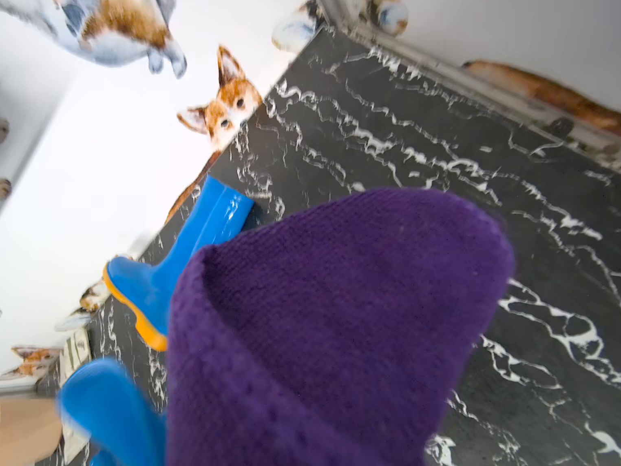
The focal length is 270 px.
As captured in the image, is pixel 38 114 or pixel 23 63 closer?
pixel 23 63

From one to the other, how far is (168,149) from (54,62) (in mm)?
195

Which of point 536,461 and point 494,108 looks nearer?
point 536,461

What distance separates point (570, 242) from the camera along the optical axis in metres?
0.26

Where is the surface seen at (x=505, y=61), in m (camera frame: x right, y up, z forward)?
(0.210, 0.176, 0.331)

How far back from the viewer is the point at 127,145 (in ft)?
1.50

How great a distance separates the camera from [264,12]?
0.45 m

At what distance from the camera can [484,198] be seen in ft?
0.99

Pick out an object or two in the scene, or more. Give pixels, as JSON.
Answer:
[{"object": "cloth", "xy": [319, 325]}]

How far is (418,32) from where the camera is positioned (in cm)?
40.7

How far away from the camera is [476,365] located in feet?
0.88

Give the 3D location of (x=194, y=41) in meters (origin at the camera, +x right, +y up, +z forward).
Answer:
(-0.188, 0.287, 0.419)

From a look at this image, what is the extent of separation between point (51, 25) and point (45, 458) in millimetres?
839

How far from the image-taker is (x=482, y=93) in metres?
0.34

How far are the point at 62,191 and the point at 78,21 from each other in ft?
0.87

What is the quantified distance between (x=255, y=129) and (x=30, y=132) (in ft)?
1.16

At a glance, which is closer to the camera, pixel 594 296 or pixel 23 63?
pixel 594 296

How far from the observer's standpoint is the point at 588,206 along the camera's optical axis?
0.27 meters
